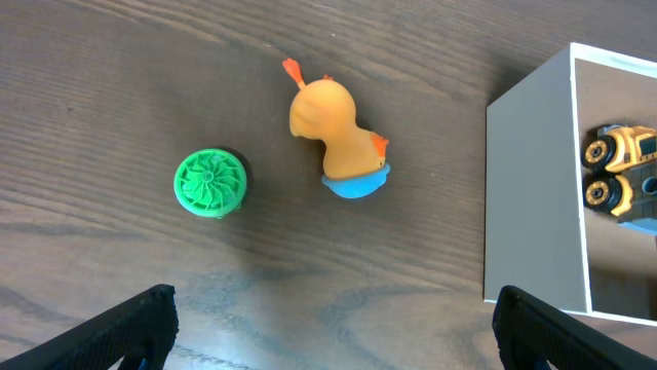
(1) Which side, left or right, should the arm veer to deliberately nudge the green round toy at x=210, y=174?
Solution: left
(2) Poking the green round toy at x=210, y=174 so it drifts away from the orange duck toy at x=322, y=111: right or left side, as the camera sees it?
Solution: right
(3) Using screen coordinates where y increases downward, is the dy needed to move a cursor from the green round toy at x=210, y=174 to the orange duck toy at x=322, y=111 positive or negative?
Solution: negative
